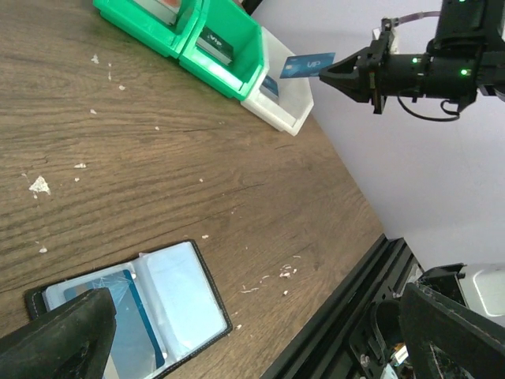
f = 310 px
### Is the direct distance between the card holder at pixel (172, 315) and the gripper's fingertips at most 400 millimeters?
yes

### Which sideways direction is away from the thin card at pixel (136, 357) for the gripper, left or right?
right

